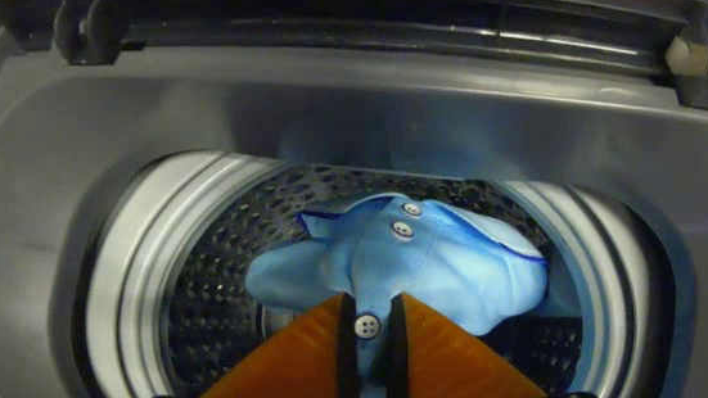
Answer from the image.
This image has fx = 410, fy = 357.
* **the point at (329,333) depth estimate:** 12.6 cm.
* **the point at (287,342) distance from lens:** 12.0 cm.
* **dist the point at (305,335) to the point at (321,325):** 0.8 cm.
* **the point at (321,325) range from camera:** 13.0 cm.
